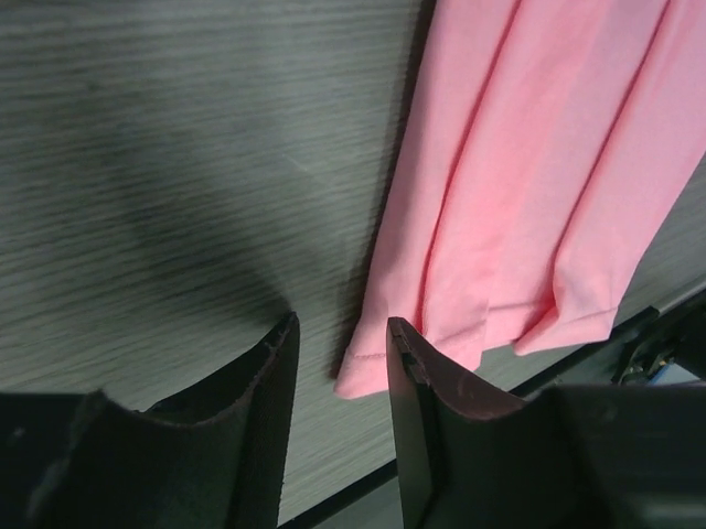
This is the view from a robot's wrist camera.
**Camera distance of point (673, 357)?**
It's 41.1 cm away.

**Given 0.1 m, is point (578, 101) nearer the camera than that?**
No.

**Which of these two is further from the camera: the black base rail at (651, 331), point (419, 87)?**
It would be the black base rail at (651, 331).

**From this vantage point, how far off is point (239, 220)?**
I'd estimate 12.1 cm.

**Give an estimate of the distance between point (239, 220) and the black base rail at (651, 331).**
roughly 38.4 cm

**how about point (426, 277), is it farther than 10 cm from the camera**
Yes.

